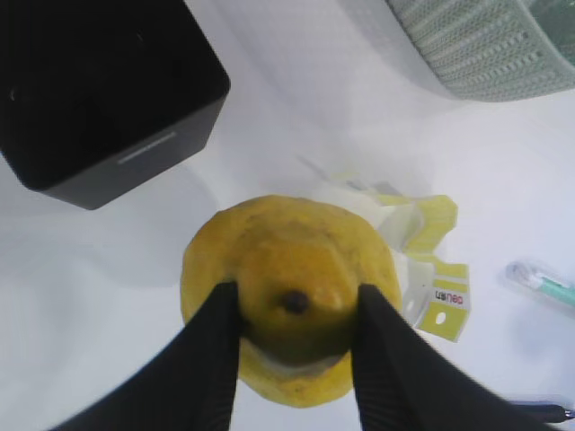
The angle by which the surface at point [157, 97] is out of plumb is 87°.
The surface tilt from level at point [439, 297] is 86°.
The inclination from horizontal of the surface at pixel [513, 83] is 82°.
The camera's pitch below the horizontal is 74°.
